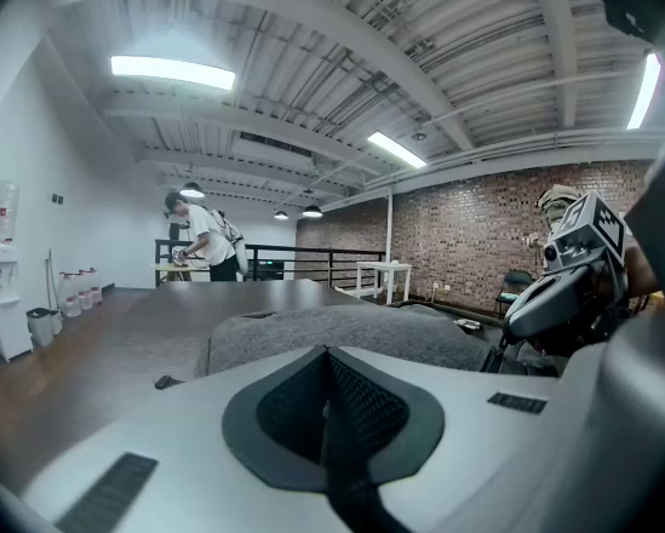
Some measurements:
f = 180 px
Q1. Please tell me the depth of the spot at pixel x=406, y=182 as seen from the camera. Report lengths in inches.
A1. Somewhere near 152.5 in.

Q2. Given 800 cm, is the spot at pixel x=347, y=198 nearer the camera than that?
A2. Yes.

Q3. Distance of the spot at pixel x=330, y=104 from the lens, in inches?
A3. Looks like 81.1 in.

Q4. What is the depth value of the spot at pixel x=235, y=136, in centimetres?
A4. I'd estimate 272.9 cm.

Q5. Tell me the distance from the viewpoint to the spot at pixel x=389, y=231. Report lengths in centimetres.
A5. 428.9 cm from the camera.

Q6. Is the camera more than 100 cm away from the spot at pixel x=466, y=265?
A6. Yes.

